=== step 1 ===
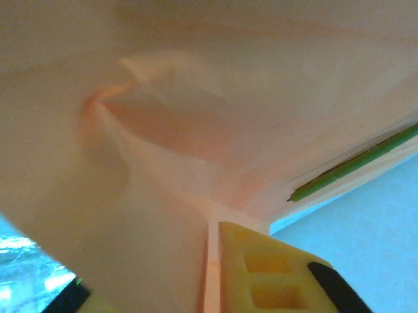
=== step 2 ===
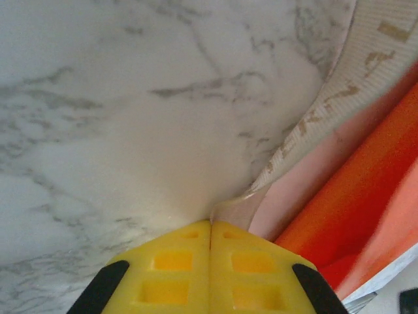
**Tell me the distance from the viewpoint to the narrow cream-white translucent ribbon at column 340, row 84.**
Somewhere near 7.3 centimetres.

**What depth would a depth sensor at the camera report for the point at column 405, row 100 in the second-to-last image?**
Depth: 12.3 centimetres.

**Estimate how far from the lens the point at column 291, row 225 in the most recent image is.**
About 12.0 centimetres from the camera.

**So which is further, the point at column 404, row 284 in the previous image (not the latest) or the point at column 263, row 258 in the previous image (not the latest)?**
The point at column 404, row 284 in the previous image (not the latest) is deeper.

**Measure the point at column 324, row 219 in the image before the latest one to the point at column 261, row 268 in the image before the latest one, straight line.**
~62.9 centimetres

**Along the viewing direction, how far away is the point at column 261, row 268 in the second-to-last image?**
I'd say 7.3 centimetres.

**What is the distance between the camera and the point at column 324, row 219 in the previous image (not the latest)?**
Somewhere near 62.6 centimetres.

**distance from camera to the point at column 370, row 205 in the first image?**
Close to 58.6 centimetres.

